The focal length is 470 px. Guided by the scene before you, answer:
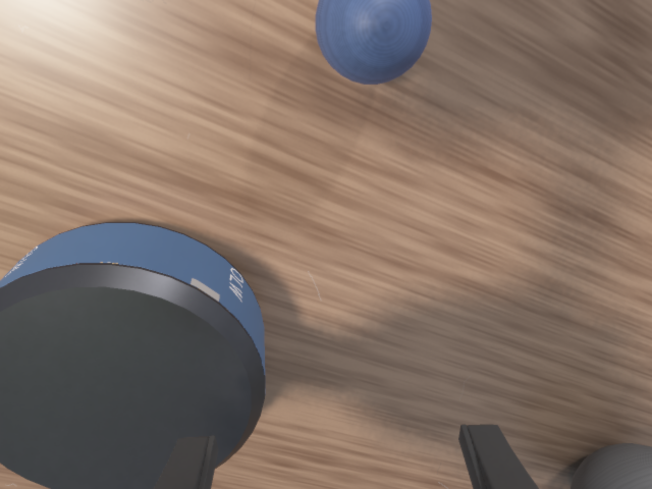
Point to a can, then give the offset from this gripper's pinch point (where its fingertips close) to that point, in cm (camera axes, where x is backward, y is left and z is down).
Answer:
(124,356), offset (-1.8, 5.6, -1.4)

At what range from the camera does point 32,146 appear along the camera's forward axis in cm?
13.2

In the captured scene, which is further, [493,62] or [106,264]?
[493,62]

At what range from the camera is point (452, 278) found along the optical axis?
170mm

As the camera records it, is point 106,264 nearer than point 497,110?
Yes

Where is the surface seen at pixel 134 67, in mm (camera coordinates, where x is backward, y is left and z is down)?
(-127, 51, -48)

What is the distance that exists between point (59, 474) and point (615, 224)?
0.656 ft

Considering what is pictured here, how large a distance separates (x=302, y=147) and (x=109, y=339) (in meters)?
0.076

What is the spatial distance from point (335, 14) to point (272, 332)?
10.7cm

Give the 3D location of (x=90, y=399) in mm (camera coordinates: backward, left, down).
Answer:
(-130, 65, 43)

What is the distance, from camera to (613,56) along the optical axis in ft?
0.468

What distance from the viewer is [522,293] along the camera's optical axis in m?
0.178

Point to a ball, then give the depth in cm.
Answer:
(372, 37), 10.5 cm

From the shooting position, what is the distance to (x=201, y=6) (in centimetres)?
12.3

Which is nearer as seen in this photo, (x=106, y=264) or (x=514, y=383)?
(x=106, y=264)

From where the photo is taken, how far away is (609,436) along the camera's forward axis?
0.221 metres

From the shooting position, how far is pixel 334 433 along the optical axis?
197 millimetres

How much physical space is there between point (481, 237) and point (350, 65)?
82 millimetres

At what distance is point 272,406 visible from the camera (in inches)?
7.32
